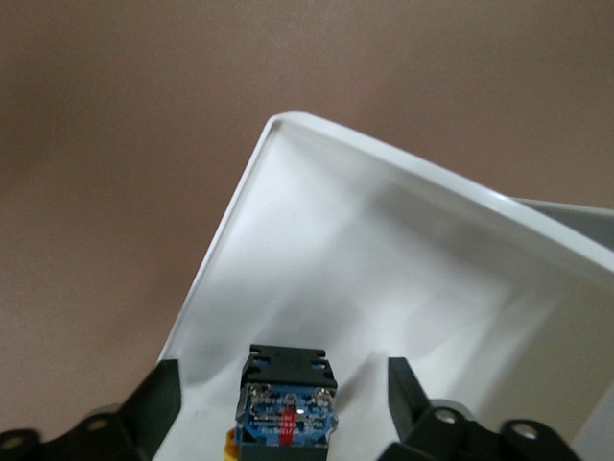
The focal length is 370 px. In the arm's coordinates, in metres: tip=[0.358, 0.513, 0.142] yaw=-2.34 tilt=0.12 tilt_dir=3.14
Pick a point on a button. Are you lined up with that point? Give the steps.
Button: pixel (287, 400)
Spot straight below the gripper: (284, 367)
Gap right in the picture ≈ 0.001 m
Gap up in the picture ≈ 0.001 m
Picture right, in the arm's axes = (cos(yaw), sin(yaw)) = (cos(-2.34), sin(-2.34)) = (-0.696, -0.718)
Picture up, in the arm's axes = (-sin(yaw), cos(yaw)) = (0.718, -0.696)
Move = gap right × picture right + gap up × picture up = 0.001 × (-0.696, -0.718) + 0.001 × (0.718, -0.696) = (0.000, -0.001) m
New position = tip + move = (0.358, 0.513) + (0.000, -0.001) = (0.358, 0.512) m
Distance to move = √(0.000² + (-0.001)²) = 0.001 m
Lined up (within 0.02 m)? 0.001 < 0.02, so yes
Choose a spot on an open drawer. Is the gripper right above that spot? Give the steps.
Open drawer: pixel (384, 279)
Spot straight below the gripper: (284, 367)
Gap right in the picture ≈ 0.045 m
Gap up in the picture ≈ 0.038 m
Picture right, in the arm's axes = (cos(yaw), sin(yaw)) = (cos(-2.34), sin(-2.34)) = (-0.696, -0.718)
Picture up, in the arm's axes = (-sin(yaw), cos(yaw)) = (0.718, -0.696)
Move = gap right × picture right + gap up × picture up = 0.045 × (-0.696, -0.718) + 0.038 × (0.718, -0.696) = (-0.004, -0.059) m
New position = tip + move = (0.358, 0.513) + (-0.004, -0.059) = (0.354, 0.454) m
Distance to move = √((-0.004)² + (-0.059)²) = 0.059 m
Lined up (within 0.02 m)? 0.059 ≥ 0.02, so no
